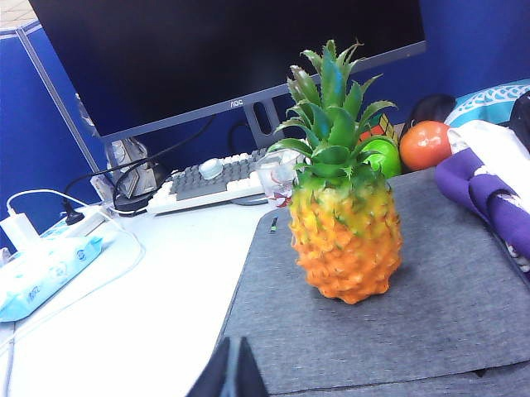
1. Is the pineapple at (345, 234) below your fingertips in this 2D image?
No.
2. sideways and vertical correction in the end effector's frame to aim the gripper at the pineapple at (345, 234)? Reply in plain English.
It's 6.8 centimeters to the right and 10.9 centimeters down.
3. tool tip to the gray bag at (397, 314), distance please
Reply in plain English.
Around 26.9 centimeters, I'd say.
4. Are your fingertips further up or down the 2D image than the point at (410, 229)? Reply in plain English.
In the 2D image, the fingertips appear further down.
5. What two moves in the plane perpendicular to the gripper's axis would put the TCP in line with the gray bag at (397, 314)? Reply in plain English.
The in-plane displacement from the gripper axis to the gray bag at (397, 314) amounts to 11.7 centimeters to the right and 17.7 centimeters down.
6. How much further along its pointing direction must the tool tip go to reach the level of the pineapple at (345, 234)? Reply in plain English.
19.1 centimeters forward.
